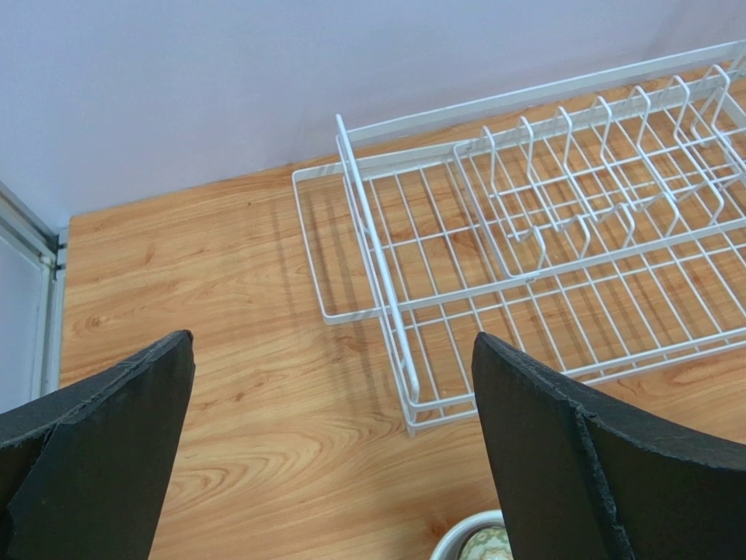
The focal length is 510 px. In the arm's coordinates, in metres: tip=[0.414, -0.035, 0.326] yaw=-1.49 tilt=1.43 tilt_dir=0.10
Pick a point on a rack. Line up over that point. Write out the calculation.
Rack: at (598, 232)
Going straight down, the gripper lands at: (382, 506)
Error right in the picture ≈ 0.226 m
Error up in the picture ≈ 0.250 m
Picture right, in the arm's axes = (cos(yaw), sin(yaw)) = (cos(-1.49), sin(-1.49)) = (0.081, -0.997)
Picture up, in the arm's axes = (-sin(yaw), cos(yaw)) = (0.997, 0.081)
Move = error right · picture right + error up · picture up = 0.226 · (0.081, -0.997) + 0.250 · (0.997, 0.081) = (0.268, -0.205) m
Goal = tip + move = (0.414, -0.035) + (0.268, -0.205) = (0.682, -0.240) m
Length of the move = √(0.268² + (-0.205)²) = 0.337 m
Already lined up (within 0.02 m)? 0.337 ≥ 0.02, so no
